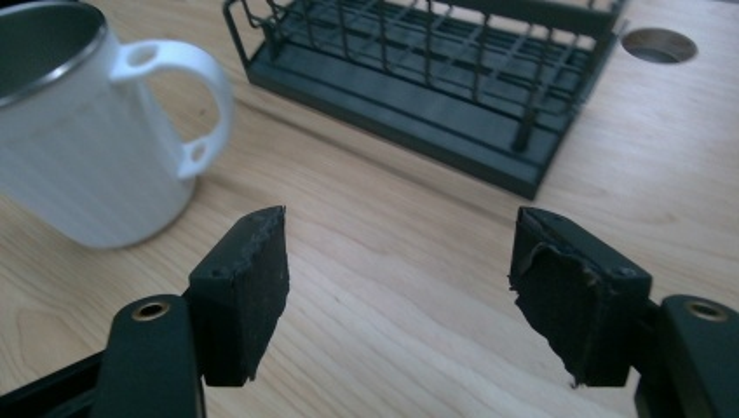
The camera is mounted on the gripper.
Tell which is farther away: point (x=736, y=199) or point (x=372, y=347).
Answer: In this photo, of point (x=736, y=199) and point (x=372, y=347), the more distant one is point (x=736, y=199).
the depth at point (x=58, y=80) (cm)? Round it.
Answer: The distance from the camera to point (x=58, y=80) is 15 centimetres.
Does point (x=673, y=283) fall at a range of less than 8.7 centimetres from the camera? Answer yes or no.
Answer: No.
Point (x=600, y=335) and point (x=265, y=361): how much farther off is the second one (cm)? Round it.
Answer: The camera's distance to point (x=265, y=361) is greater than its distance to point (x=600, y=335) by 11 centimetres.
What's the depth of point (x=504, y=194) in this frame (cm)? Round it.
Answer: The camera is separated from point (x=504, y=194) by 22 centimetres.
Distance, point (x=736, y=199) to point (x=265, y=361) (cm)? Round it.
Answer: The estimated distance from point (x=265, y=361) to point (x=736, y=199) is 26 centimetres.
Say how far point (x=504, y=194) is from point (x=673, y=283). [cm] Round it.
Answer: From point (x=504, y=194) to point (x=673, y=283) it is 9 centimetres.
